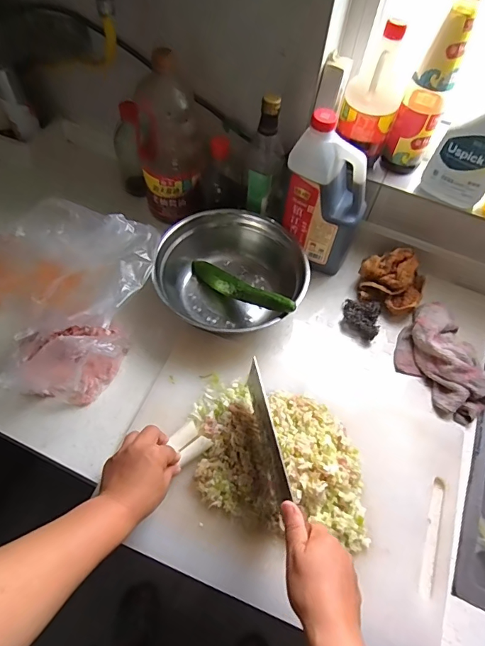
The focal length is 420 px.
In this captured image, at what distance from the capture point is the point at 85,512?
42.9 cm

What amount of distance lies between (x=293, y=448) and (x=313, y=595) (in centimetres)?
21.4

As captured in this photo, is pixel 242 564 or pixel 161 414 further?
pixel 161 414

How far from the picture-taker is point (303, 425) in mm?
614

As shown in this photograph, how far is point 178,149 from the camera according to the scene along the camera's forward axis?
73.3cm

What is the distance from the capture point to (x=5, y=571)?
0.337 metres

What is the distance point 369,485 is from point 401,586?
0.128m

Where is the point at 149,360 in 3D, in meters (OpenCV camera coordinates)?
(-0.155, 0.062, 0.694)

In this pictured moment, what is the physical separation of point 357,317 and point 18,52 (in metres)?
0.842

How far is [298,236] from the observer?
755 millimetres

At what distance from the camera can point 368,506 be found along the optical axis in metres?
0.596

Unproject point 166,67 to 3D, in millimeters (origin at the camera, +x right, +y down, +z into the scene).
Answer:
(-117, -396, 650)

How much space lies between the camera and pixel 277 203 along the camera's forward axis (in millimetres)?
794

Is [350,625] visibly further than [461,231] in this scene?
No

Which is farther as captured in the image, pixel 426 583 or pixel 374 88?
pixel 374 88

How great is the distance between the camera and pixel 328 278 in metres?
0.808

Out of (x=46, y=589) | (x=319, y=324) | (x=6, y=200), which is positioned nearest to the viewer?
(x=46, y=589)

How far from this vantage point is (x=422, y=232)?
0.873 metres

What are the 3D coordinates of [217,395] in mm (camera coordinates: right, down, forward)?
(-39, 112, 645)

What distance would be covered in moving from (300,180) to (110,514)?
0.540m

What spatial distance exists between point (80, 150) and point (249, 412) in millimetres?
755

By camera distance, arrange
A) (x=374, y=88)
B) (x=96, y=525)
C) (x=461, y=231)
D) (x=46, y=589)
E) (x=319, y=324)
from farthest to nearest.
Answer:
(x=461, y=231) → (x=319, y=324) → (x=374, y=88) → (x=96, y=525) → (x=46, y=589)

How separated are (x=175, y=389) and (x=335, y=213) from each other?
39.0cm
